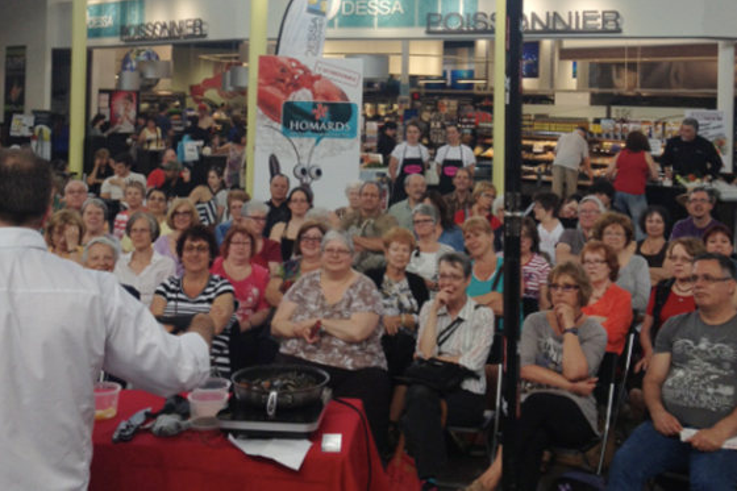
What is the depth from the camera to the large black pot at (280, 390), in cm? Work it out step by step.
Edges: (233, 392), (328, 381)
True span parallel to the image plane ≈ 27.3 cm
Span in the image = √((328 - 233)² + (392 - 381)²) = 96 px
Focal length ≈ 960 px
Distance from the camera = focal length × true span / span in the image = 960 × 27.3 / 96 = 273.0 cm
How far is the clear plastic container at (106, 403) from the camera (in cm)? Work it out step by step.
Edges: (107, 381), (107, 419)
True span parallel to the image plane ≈ 11.7 cm
Span in the image = 419 - 381 = 38 px
Distance from the camera = focal length × true span / span in the image = 960 × 11.7 / 38 = 295.6 cm
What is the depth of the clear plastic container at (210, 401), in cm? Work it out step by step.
Edges: (187, 398), (228, 398)
True span parallel to the image plane ≈ 12.4 cm
Span in the image = 228 - 187 = 41 px
Distance from the camera = focal length × true span / span in the image = 960 × 12.4 / 41 = 290.3 cm
